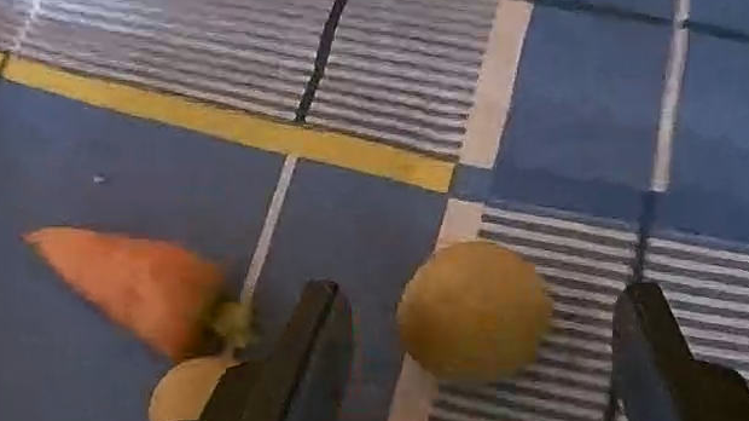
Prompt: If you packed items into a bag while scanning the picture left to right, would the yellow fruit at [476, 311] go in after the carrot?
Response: yes

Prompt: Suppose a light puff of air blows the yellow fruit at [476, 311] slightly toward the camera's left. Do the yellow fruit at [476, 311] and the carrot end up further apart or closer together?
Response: closer together

